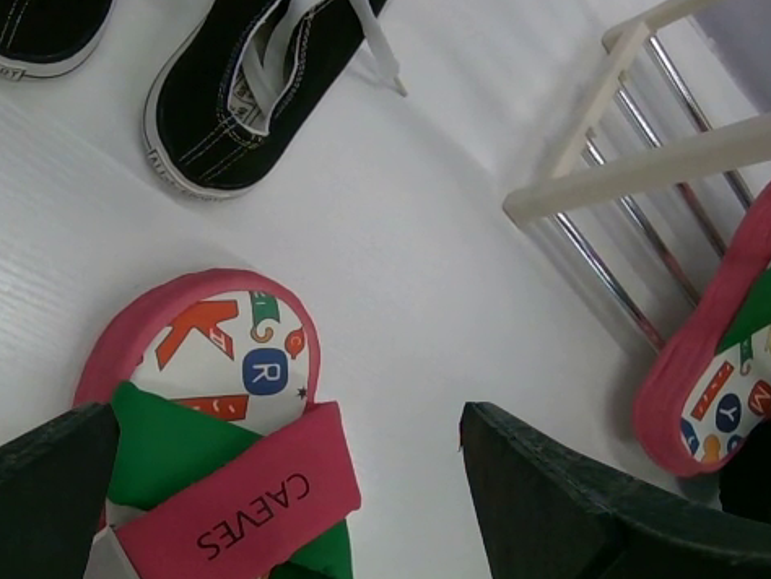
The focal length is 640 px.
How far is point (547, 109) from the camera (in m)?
0.430
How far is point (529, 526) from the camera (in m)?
0.107
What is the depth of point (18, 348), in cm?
26.5
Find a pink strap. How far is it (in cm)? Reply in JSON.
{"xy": [239, 522], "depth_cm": 23.3}
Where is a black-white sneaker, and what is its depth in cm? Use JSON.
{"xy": [26, 10], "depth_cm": 22.9}
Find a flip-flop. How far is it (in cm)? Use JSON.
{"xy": [233, 459], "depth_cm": 25.0}
